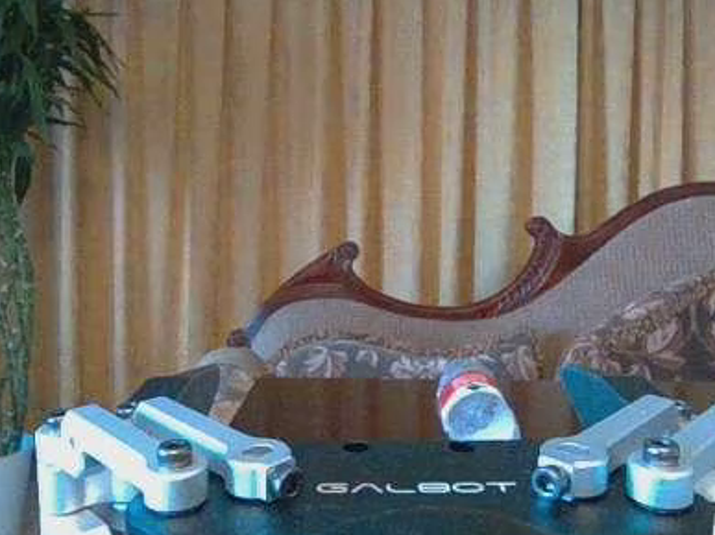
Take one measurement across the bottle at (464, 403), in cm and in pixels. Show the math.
Physical size ≈ 6.6 cm
Opposite edges: (438, 408), (505, 396)
Size in pixels = sqrt((505 - 438)^2 + (408 - 396)^2) = 68 px
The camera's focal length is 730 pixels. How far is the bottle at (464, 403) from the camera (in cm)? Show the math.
Distance = focal length * physical size / size in pixels = 730 * 6.6 / 68 = 70.9 cm
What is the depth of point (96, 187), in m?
2.647
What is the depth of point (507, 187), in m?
2.652
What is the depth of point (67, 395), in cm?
260.4
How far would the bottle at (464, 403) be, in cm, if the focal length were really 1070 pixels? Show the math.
Distance = focal length * physical size / size in pixels = 1070 * 6.6 / 68 = 103.9 cm
